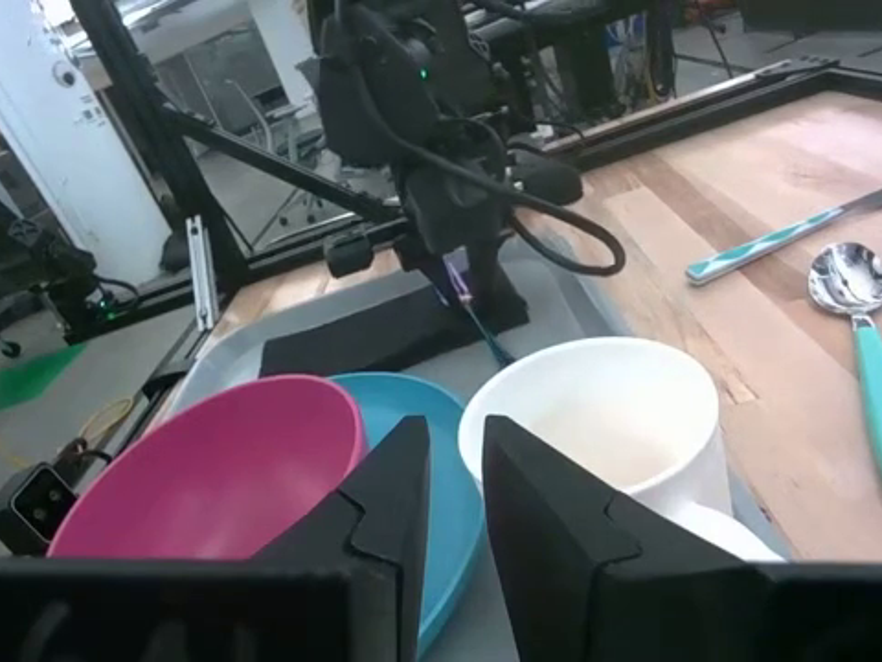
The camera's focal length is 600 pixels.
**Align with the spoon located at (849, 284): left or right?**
right

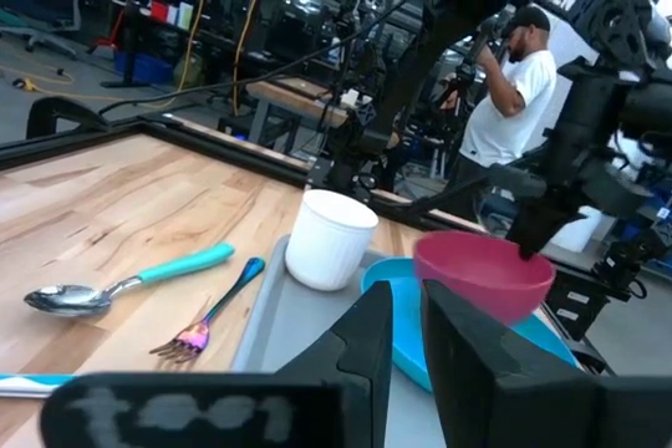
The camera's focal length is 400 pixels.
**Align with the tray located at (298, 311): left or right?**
left

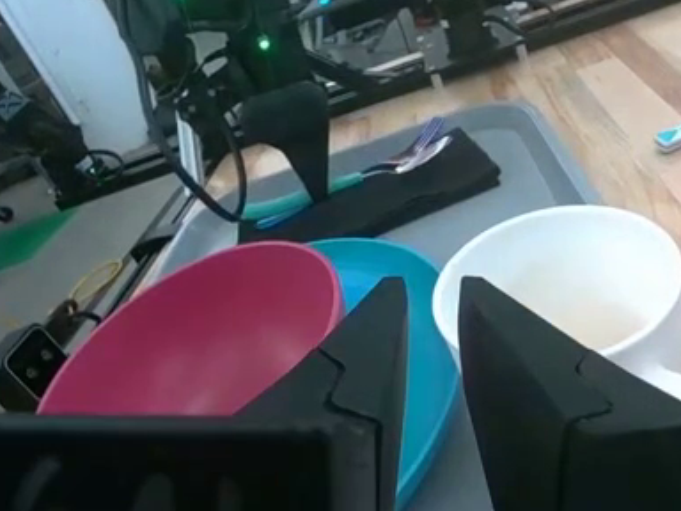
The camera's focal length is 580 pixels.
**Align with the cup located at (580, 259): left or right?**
right

